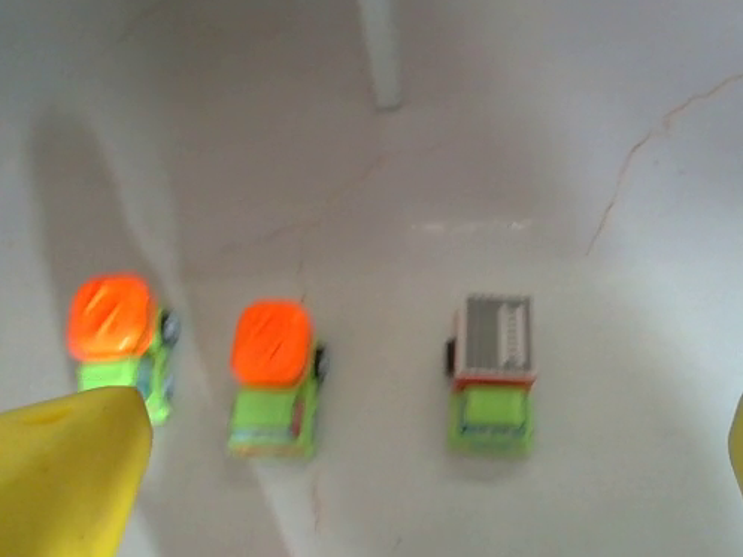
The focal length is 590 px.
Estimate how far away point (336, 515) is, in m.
0.202
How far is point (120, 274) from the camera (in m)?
0.247
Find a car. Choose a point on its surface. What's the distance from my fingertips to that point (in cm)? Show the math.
Where the fingertips would meet: pixel (441, 422), depth ≈ 9.4 cm
Car: pixel (123, 335), depth ≈ 19.9 cm
Ahead = object depth - fingertip depth = 19.9 - 9.4 = 10.5 cm
Right of the fingertips ≈ -10.7 cm
Down from the fingertips ≈ 0.8 cm
Straight-line distance = √(ahead² + right² + down²) = √(10.5² + (-10.7)² + 0.8²) = 15.0 cm
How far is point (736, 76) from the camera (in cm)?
29.8
